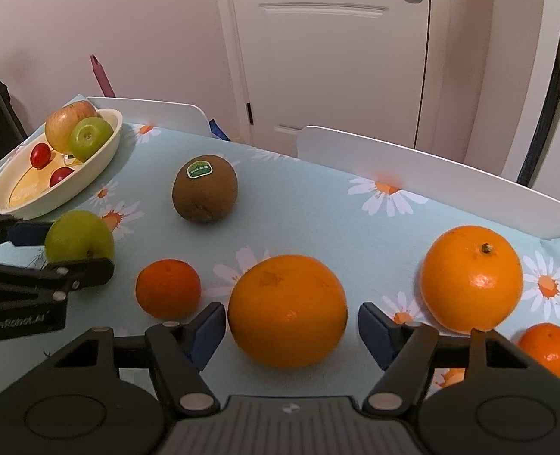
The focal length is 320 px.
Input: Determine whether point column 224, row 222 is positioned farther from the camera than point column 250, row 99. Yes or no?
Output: no
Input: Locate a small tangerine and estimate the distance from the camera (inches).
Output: column 168, row 287, 7 inches
